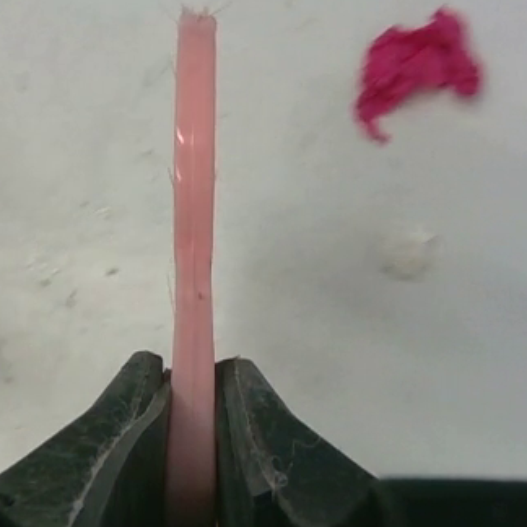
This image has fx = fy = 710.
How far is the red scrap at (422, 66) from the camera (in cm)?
39.6
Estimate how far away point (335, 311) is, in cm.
40.2
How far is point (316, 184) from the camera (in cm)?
41.5
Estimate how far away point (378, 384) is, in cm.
39.3
